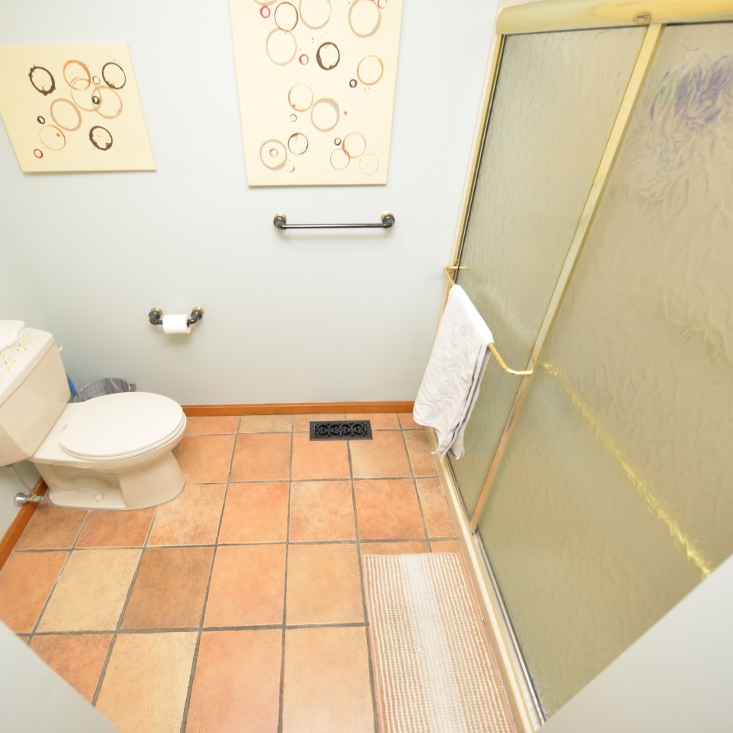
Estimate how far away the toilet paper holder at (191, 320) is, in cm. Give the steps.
Edges: (148, 318), (203, 317)
Actual span: about 27.3 cm
Span in the image = sqrt((203 - 148)^2 + (318 - 317)^2) = 55 px
Focal length: about 380 px
Depth = focal length * actual span / span in the image = 380 * 27.3 / 55 = 188.6 cm
